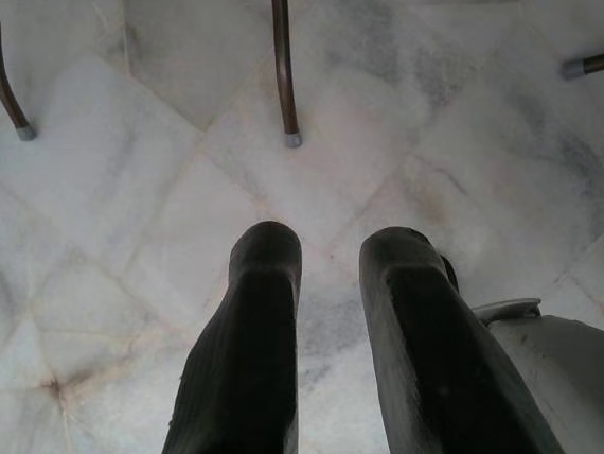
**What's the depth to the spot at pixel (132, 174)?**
683 mm

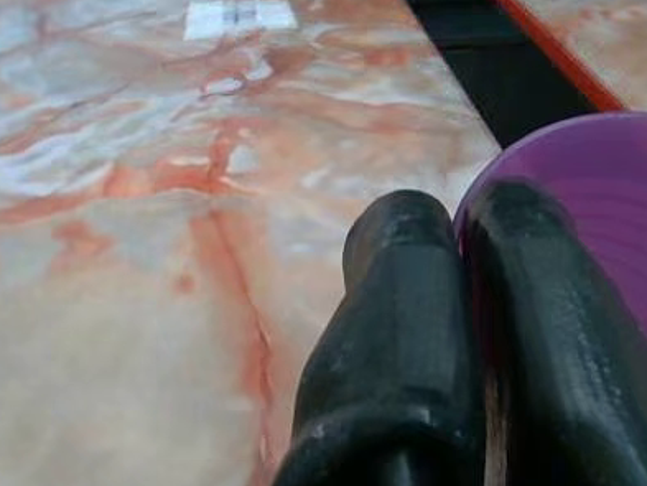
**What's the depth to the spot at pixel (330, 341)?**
75 mm

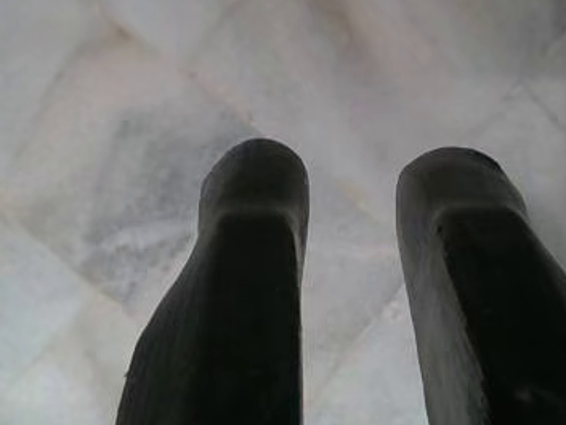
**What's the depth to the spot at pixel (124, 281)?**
703 mm

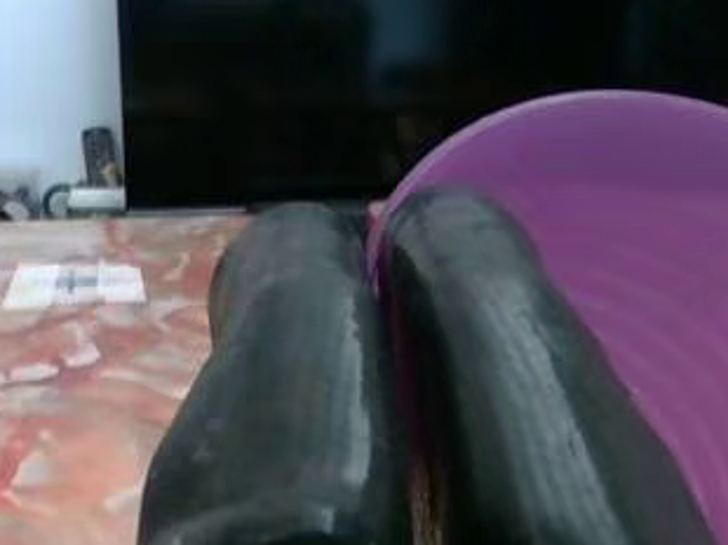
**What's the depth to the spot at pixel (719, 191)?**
124 mm

